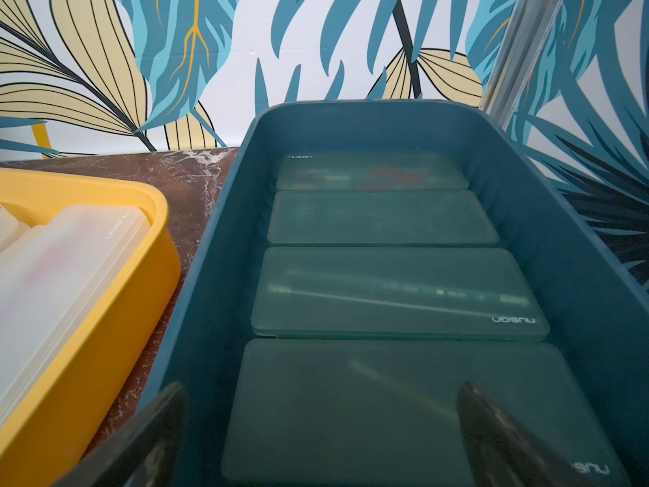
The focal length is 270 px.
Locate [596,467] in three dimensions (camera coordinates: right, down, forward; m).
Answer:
(0.132, 0.101, 0.136)

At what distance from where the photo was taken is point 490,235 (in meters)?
0.232

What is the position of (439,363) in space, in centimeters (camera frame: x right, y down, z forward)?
(6.9, 6.8, 16.8)

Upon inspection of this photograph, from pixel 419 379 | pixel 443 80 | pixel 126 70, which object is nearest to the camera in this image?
pixel 419 379

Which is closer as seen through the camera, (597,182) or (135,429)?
(135,429)

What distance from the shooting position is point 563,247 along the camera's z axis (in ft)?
0.615

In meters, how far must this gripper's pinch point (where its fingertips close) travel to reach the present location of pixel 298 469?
0.068

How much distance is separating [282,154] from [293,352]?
0.221 meters

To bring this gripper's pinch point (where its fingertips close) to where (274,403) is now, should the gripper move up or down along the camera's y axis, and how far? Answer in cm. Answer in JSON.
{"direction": "down", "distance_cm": 3.4}

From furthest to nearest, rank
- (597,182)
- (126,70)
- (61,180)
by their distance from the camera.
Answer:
(126,70)
(597,182)
(61,180)

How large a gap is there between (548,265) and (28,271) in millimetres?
368

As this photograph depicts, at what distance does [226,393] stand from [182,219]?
7.87 inches

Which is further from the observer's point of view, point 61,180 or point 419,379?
point 61,180

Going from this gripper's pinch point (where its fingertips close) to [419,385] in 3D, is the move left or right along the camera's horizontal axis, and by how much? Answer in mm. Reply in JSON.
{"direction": "right", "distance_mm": 56}

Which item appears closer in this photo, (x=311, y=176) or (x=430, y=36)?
(x=311, y=176)

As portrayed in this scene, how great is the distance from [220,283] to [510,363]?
18.4cm

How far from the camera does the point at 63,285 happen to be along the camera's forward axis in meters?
0.179

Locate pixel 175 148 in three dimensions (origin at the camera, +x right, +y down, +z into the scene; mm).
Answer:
(-239, -142, 432)

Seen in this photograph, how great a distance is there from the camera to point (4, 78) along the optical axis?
348mm

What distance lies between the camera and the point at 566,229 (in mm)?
187

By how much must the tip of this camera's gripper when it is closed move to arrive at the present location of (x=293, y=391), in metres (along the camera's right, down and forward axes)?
(-0.017, 0.029, 0.062)

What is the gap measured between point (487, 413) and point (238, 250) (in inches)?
6.71

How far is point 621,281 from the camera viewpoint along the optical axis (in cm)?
15.4

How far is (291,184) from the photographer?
28.5 cm

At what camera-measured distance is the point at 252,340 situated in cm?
17.5

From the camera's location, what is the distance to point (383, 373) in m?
0.165

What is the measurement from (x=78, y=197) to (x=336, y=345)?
0.250 m
